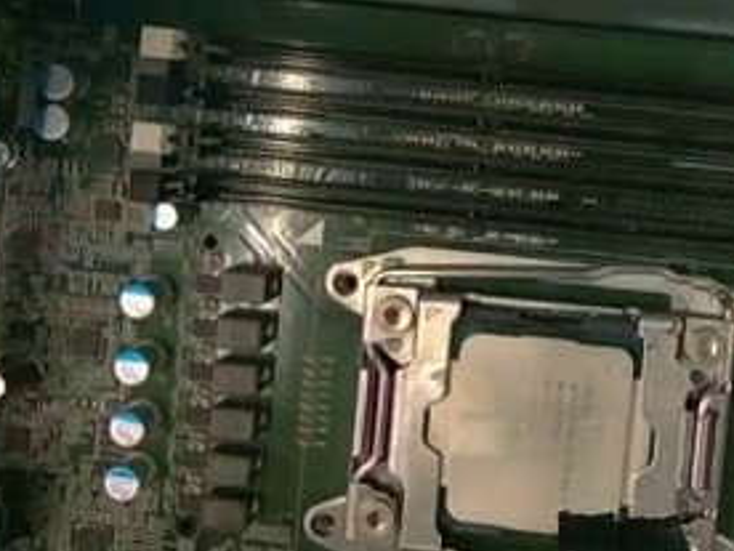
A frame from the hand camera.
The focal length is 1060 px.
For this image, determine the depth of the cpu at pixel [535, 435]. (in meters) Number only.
0.238
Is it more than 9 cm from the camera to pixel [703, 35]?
Yes
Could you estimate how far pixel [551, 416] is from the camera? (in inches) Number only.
9.3
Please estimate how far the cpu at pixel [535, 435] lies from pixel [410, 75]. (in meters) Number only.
0.086
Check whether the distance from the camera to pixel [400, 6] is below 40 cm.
Yes
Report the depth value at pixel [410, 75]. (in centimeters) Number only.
24.0
